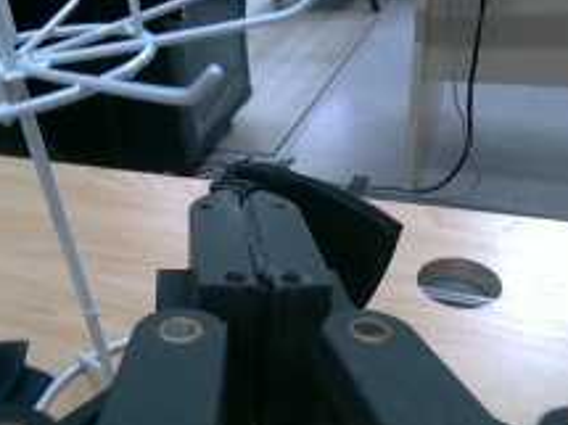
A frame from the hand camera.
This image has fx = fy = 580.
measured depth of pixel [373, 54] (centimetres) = 256
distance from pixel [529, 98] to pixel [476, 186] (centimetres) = 60
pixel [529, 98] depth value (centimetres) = 209
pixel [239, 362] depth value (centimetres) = 8
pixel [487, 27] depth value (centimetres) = 135
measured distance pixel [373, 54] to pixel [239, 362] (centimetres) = 261
